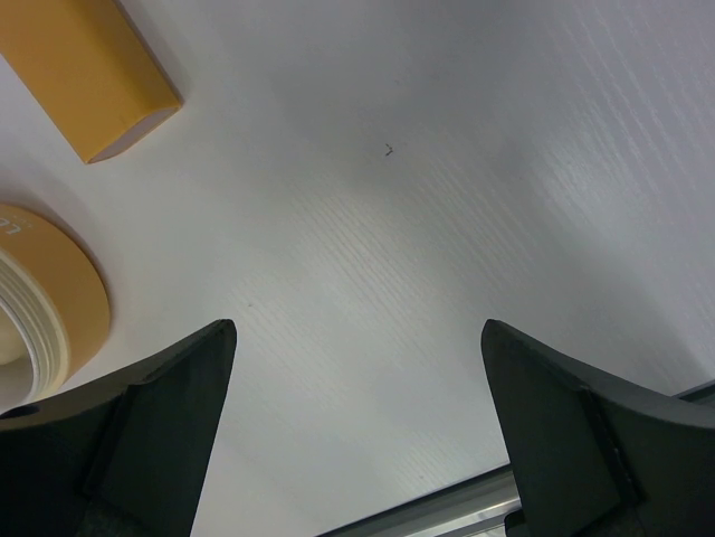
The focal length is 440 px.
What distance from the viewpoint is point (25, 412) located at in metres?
0.074

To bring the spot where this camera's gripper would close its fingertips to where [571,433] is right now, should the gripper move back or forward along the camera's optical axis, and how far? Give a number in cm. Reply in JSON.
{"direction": "back", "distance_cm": 6.2}

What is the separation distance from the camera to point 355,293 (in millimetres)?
231

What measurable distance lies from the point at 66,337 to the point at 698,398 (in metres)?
0.330

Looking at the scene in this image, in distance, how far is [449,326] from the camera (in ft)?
0.750

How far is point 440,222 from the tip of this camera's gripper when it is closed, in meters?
0.081

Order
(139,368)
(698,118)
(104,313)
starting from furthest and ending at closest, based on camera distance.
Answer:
(104,313)
(698,118)
(139,368)

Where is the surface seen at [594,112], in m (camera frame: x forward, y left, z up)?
(0.174, -0.094, 0.065)

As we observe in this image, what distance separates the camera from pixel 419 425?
261 mm

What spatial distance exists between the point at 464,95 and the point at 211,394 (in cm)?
14.9

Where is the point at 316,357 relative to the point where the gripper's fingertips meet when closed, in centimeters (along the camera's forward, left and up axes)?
(10.5, 2.5, -2.9)

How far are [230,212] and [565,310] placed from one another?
0.573ft

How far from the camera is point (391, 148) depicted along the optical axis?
195mm

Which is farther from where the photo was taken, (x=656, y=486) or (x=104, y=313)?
(x=104, y=313)

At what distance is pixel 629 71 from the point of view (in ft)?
0.545

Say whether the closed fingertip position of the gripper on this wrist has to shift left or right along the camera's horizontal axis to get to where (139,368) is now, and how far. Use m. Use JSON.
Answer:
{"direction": "left", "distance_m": 0.049}

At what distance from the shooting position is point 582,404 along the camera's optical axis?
0.083 metres

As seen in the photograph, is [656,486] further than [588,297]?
No

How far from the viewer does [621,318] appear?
0.209 m

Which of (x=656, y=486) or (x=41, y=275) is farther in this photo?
(x=41, y=275)

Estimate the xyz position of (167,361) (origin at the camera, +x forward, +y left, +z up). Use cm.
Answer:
(10.3, 4.6, -2.1)

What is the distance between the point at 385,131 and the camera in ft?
0.634

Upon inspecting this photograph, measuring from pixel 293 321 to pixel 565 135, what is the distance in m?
0.163

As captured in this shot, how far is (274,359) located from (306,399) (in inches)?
1.31

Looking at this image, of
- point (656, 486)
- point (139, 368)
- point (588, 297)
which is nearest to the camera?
point (656, 486)

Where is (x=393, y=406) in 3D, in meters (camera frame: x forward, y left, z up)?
(0.259, -0.019, -0.079)

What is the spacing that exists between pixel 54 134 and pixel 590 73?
0.840 ft
